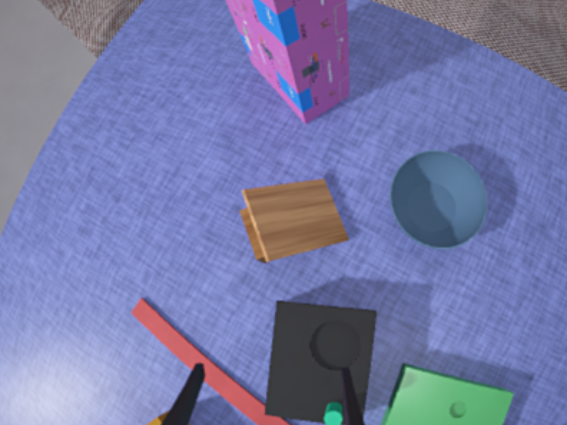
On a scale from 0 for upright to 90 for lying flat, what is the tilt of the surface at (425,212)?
90 deg
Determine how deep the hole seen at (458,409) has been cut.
0.4 cm
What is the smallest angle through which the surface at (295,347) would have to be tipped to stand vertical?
90 deg
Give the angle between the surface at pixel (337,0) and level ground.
90 deg
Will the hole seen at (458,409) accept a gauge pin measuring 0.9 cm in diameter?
yes
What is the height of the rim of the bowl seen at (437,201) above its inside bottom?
3.1 cm
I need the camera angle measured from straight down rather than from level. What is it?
17 deg
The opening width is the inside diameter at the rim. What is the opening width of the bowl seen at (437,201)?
8.7 cm
